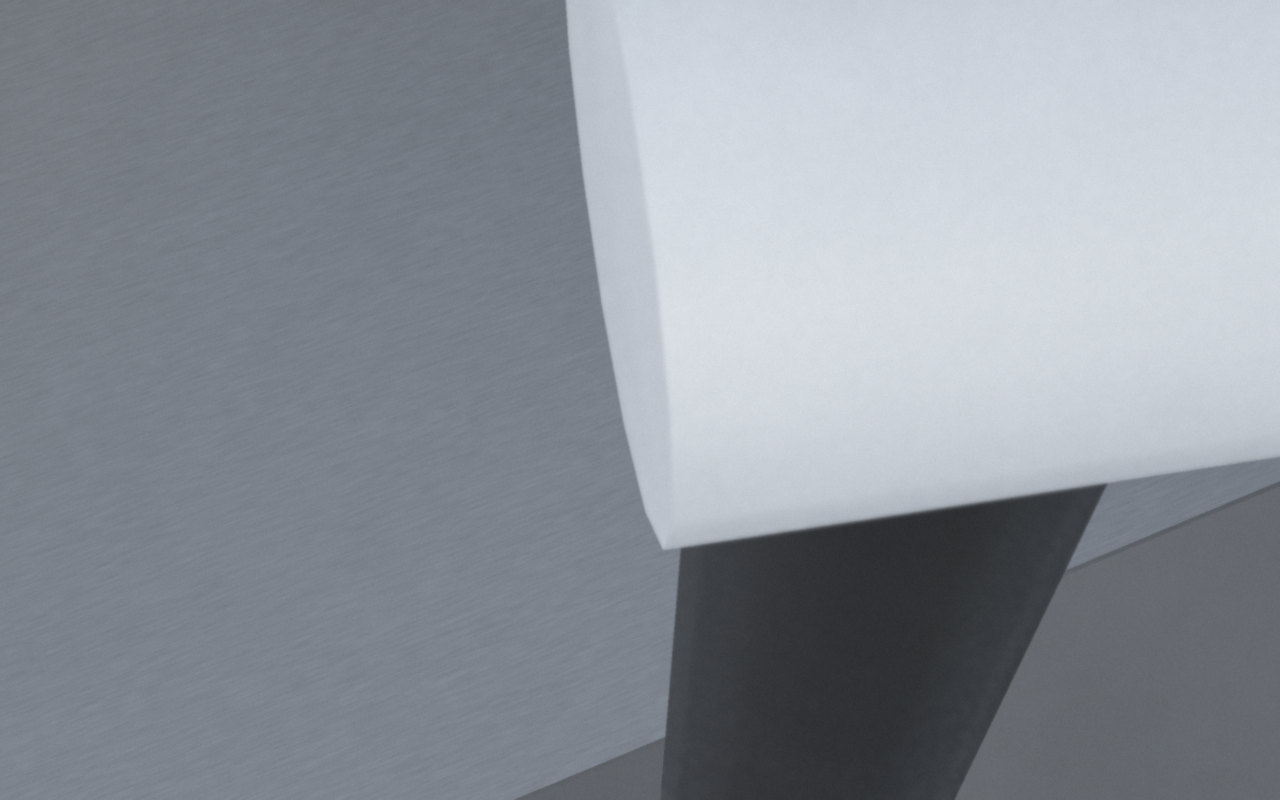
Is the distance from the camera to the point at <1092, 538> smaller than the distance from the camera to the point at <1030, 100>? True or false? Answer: False
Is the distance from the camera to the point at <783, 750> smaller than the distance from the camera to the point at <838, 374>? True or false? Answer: False
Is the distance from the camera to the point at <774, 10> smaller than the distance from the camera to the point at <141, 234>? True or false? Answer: True
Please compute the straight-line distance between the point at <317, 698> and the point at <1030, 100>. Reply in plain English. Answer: They're about 144.1 cm apart.
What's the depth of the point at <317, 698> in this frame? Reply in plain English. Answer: Approximately 157.6 cm.
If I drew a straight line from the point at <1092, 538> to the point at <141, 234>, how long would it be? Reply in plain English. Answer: About 72.8 cm, straight-line.
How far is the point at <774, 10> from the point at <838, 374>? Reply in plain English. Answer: The distance is about 2.8 cm.
